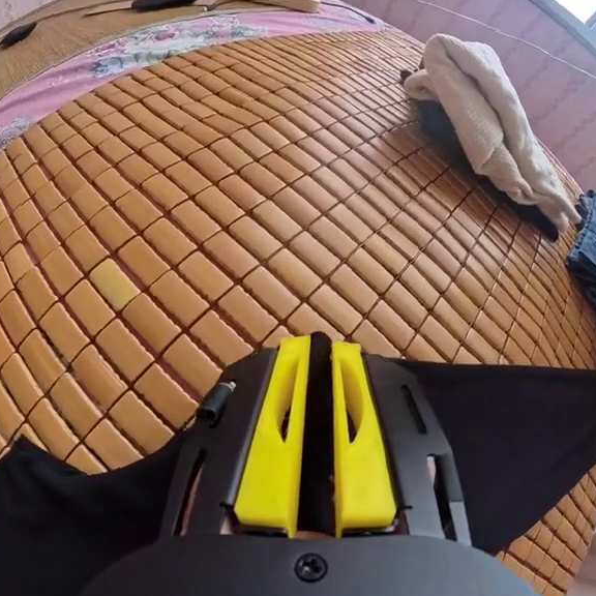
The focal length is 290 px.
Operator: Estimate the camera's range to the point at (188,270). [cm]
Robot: 21.8
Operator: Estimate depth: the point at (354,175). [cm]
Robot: 30.2
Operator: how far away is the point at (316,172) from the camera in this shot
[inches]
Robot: 11.4
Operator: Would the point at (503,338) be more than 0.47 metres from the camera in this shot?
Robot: No
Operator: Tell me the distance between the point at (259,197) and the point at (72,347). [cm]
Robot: 19.7
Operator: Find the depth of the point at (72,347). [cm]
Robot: 17.6
